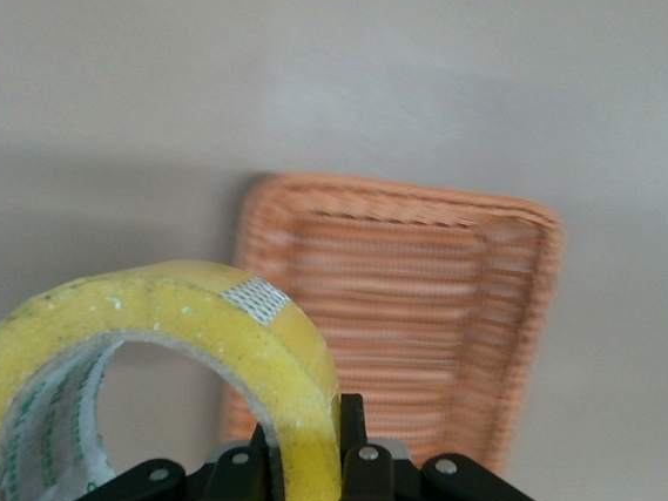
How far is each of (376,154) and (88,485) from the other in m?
0.290

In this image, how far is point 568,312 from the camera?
43.6cm

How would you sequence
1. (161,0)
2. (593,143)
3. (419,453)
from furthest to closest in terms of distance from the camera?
(419,453), (593,143), (161,0)

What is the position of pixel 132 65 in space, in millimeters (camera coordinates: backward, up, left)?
(-321, 130, 142)

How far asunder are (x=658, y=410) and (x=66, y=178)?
61.7 centimetres

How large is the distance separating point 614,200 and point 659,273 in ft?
0.328

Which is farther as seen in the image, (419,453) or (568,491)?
(568,491)

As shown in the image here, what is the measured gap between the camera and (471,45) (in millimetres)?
359

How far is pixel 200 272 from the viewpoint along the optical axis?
133 millimetres

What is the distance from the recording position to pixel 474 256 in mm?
394

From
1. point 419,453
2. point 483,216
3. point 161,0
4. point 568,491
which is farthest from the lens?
point 568,491

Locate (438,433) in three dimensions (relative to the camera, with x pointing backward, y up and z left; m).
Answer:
(-0.434, -0.177, -0.101)

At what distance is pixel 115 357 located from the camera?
1.208 ft

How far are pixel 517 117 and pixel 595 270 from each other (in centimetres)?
17.1

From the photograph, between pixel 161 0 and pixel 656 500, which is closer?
pixel 161 0

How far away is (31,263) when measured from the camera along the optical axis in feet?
1.116

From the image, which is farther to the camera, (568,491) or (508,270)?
(568,491)

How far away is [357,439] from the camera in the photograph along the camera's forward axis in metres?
0.127

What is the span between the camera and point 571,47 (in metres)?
0.373

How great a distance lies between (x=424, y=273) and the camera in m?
0.392

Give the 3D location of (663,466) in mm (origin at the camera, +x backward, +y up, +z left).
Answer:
(-509, -250, -381)

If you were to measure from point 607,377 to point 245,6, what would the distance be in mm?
485

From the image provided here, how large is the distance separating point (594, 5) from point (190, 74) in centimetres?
33.0
